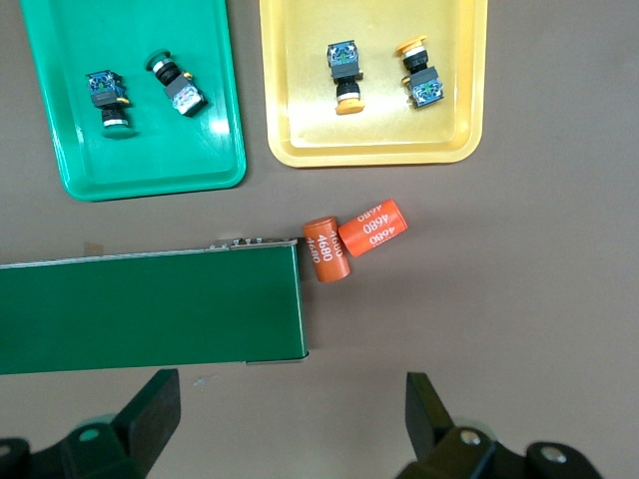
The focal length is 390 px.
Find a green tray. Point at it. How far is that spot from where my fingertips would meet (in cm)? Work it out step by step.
Where the fingertips would meet: pixel (296, 381), depth: about 16.4 cm
Green tray: pixel (176, 154), depth: about 52.4 cm
Ahead = object depth - fingertip depth = 52.4 - 16.4 = 36.0 cm
Right of the fingertips: about -18.8 cm
Down from the fingertips: about -17.8 cm
Distance = sqrt(ahead^2 + right^2 + down^2) = sqrt(36.0^2 + (-18.8)^2 + (-17.8)^2) = 44.3 cm
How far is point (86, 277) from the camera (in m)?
0.491
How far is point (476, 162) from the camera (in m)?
0.506
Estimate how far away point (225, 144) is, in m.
0.517
